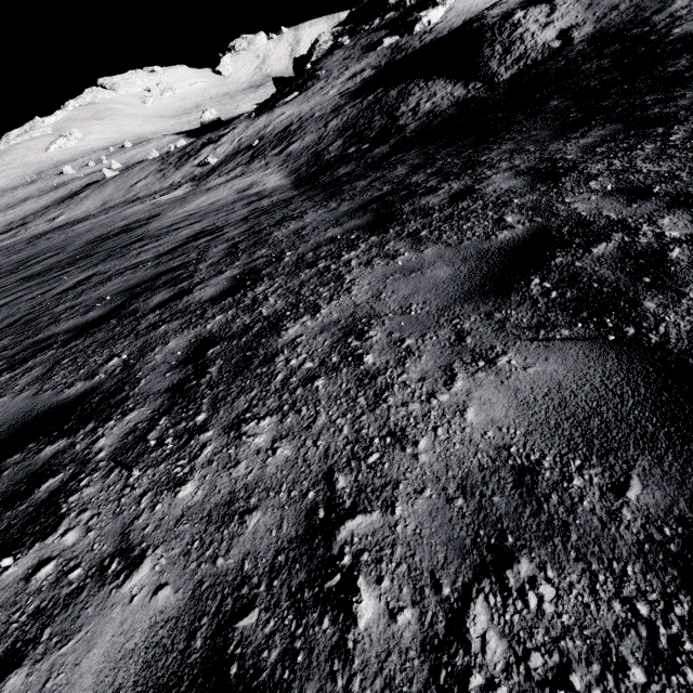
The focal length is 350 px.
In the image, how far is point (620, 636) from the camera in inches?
35.6

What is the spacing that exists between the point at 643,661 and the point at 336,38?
67705 millimetres

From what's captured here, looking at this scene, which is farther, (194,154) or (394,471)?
(194,154)

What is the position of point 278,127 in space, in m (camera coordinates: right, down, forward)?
(-5.47, -17.74, 28.03)

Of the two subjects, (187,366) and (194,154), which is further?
(194,154)

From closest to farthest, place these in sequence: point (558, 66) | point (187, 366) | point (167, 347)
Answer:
point (187, 366) < point (167, 347) < point (558, 66)

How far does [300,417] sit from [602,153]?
17.1ft

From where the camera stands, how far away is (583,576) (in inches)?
40.4

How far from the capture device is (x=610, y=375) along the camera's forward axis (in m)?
1.59

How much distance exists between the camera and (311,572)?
1.25 m

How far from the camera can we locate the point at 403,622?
1.05 metres

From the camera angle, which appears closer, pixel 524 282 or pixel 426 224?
pixel 524 282

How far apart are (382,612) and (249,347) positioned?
2.09 m

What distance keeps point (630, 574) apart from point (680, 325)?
1.33m

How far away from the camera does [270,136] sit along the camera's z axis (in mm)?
26734

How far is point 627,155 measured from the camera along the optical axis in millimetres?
4055

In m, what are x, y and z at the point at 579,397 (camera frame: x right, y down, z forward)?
(1.03, 0.23, 1.54)

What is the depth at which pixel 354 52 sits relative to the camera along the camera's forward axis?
40.7m

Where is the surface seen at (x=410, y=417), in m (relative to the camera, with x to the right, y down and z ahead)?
(0.32, 0.35, 1.71)

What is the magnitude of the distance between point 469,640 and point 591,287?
2.06m

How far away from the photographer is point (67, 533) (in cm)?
171

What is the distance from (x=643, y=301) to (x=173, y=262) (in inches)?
282

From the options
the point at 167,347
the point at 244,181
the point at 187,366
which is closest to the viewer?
the point at 187,366
